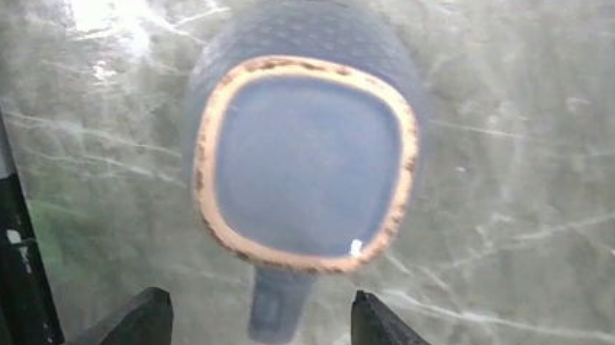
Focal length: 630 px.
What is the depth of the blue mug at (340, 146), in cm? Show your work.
True size ≈ 4.5 cm
Endpoints: (198, 204), (417, 115)
Apparent size = √((417 - 198)² + (204 - 115)²) = 236 px
Distance from the camera = focal length × true size / apparent size = 630 × 4.5 / 236 = 12.0 cm
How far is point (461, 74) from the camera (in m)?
0.199
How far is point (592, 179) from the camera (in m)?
0.208
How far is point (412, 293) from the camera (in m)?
0.223
